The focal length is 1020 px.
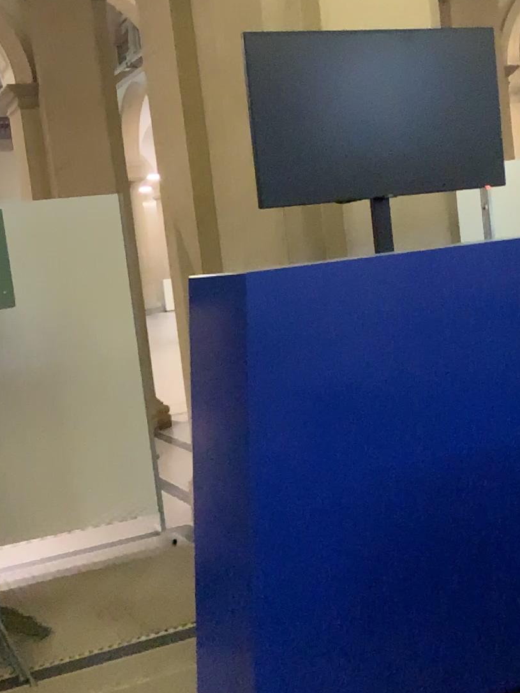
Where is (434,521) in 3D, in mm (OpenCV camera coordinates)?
(537, 536, 3127)

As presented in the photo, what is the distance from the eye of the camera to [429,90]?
3336mm

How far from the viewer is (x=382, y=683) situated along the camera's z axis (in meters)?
3.09

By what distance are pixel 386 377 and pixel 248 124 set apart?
3.00 feet

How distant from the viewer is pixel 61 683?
3.84 metres

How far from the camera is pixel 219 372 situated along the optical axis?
3004 millimetres

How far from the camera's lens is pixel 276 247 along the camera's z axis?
4414mm

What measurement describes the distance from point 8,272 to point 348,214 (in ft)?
4.77

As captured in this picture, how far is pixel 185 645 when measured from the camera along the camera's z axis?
4.07m

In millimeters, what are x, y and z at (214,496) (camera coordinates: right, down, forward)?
(-134, 449, 3049)

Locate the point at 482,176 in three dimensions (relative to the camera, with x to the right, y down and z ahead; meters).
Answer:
(0.76, -0.58, 3.46)

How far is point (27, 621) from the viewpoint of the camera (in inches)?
174

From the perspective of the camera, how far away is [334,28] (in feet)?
14.0

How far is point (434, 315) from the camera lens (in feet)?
10.2

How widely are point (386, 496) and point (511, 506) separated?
0.46 m
